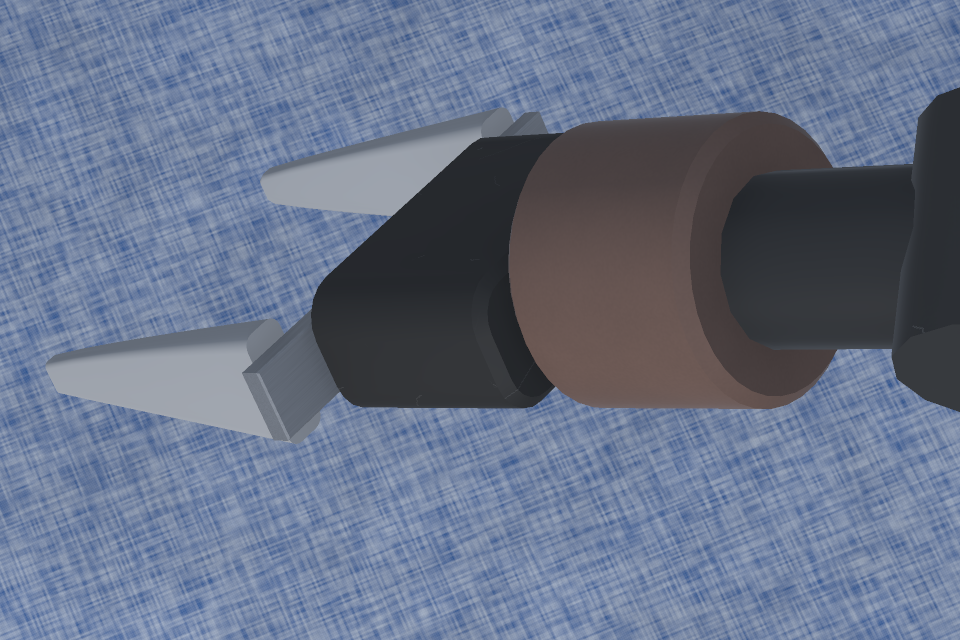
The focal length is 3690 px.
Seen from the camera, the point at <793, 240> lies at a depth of 83.4 centimetres.
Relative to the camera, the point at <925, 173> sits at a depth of 81.2 centimetres.
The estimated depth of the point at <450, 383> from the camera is 88.6 centimetres.
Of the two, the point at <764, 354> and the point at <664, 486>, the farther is the point at <664, 486>.
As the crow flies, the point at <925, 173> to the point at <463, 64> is 56.7 centimetres.
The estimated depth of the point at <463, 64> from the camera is 136.6 centimetres.
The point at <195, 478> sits 130.0 centimetres from the camera.
